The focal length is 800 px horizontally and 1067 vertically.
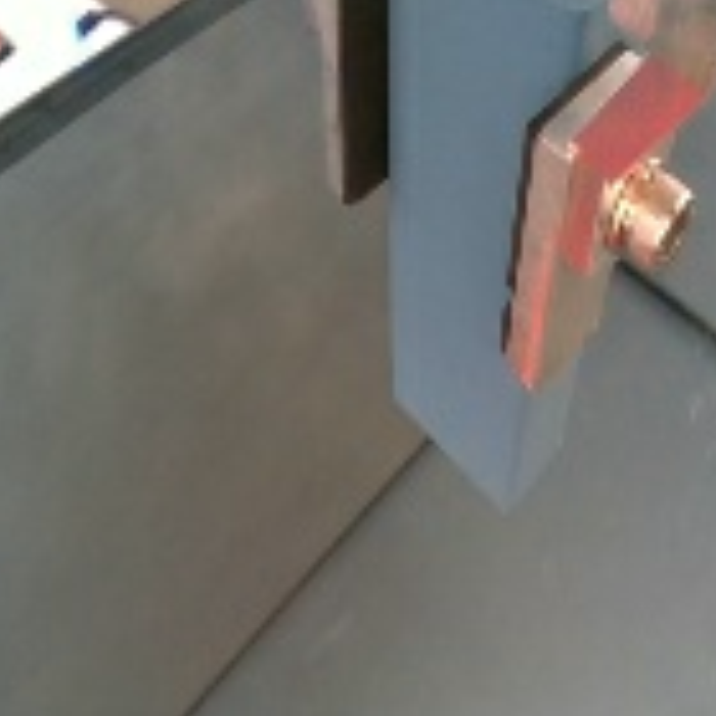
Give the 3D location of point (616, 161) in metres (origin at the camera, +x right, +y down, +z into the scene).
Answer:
(0.037, -0.021, 0.113)

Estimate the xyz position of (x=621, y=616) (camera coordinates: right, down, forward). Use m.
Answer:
(0.142, 0.105, 0.421)

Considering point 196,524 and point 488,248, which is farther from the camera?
point 196,524

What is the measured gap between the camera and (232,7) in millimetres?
423

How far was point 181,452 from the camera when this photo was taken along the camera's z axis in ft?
1.314

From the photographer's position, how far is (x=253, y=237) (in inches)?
16.63

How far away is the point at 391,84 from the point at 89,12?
552mm

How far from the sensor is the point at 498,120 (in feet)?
0.441

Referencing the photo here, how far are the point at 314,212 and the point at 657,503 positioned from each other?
0.233 metres

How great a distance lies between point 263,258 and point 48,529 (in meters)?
0.145

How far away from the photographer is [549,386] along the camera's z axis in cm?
17.2

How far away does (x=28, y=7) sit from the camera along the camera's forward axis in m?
0.515

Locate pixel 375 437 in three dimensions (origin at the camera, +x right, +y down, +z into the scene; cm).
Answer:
(1.1, 3.4, 45.7)

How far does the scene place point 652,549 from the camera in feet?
1.444

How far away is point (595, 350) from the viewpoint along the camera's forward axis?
0.512m

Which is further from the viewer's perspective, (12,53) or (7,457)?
(12,53)

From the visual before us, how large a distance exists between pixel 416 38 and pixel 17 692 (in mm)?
314

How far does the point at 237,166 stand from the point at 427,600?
0.199 m

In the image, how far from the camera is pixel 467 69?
13.4cm

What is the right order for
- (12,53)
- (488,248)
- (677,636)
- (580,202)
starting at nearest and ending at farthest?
(580,202) → (488,248) → (677,636) → (12,53)

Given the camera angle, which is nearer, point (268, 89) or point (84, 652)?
point (84, 652)

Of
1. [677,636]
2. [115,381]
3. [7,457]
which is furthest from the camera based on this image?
[677,636]

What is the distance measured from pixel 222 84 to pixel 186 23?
0.028m
